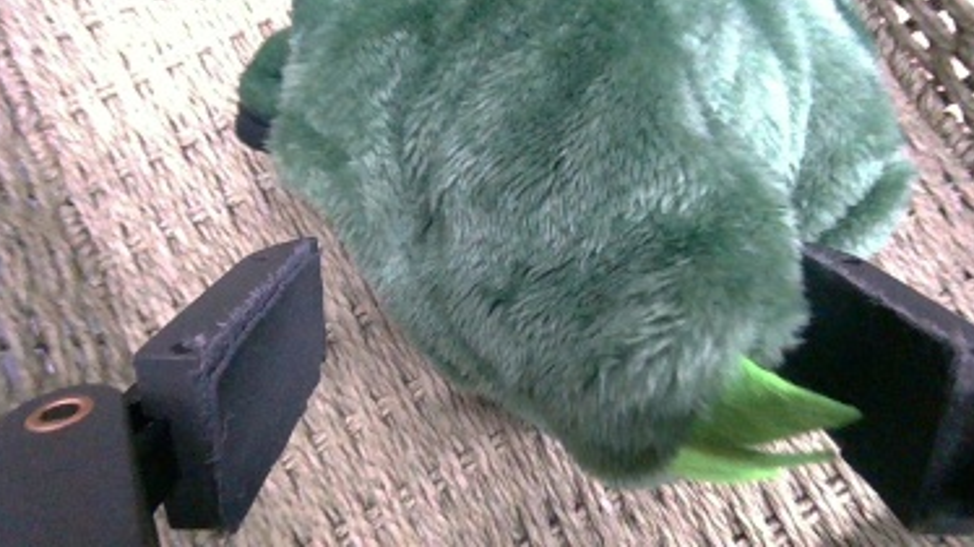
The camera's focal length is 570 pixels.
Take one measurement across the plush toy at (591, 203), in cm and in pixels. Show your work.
Actual span ≈ 12.8 cm
Endpoints: (316, 203), (902, 203)
Apparent span = 902 - 316 = 586 px
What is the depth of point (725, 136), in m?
0.09
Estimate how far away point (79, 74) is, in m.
0.18
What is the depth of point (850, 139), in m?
0.12
